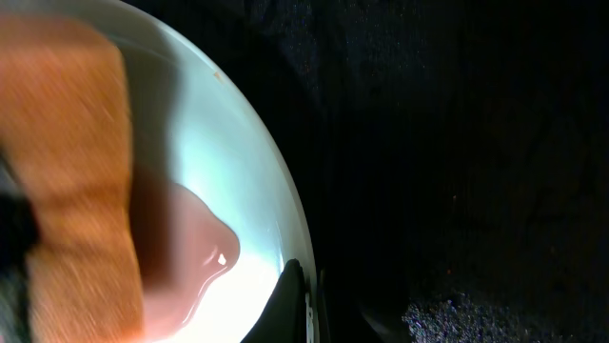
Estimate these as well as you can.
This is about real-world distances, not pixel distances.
### How far is it from the spot at column 118, row 151 over to the spot at column 145, row 89? Tell me briefly.
Roughly 2.3 centimetres.

### The spot at column 77, row 313 and the spot at column 243, row 260: distance? Tell me briefly.
It's about 6.2 centimetres.

### Camera-to-spot at column 118, row 151 range? Tell me briefly.
Roughly 10.4 centimetres from the viewpoint.

### Estimate the camera's range to the spot at column 60, row 76. Tell me briefly.
About 9.7 centimetres.

### How far is the spot at column 236, row 94 from where the picture was taken? Tell me briefly.
It's roughly 9.3 centimetres from the lens.

### Less than 20 centimetres from the camera: is that where the spot at column 129, row 288 is?
yes

### How far is the spot at column 145, row 89 from where the picture was taken? Tell me briefly.
Around 10.2 centimetres.

### How far off is the spot at column 77, row 313 from whoever took this picture? Tell me briefly.
Roughly 10.6 centimetres.

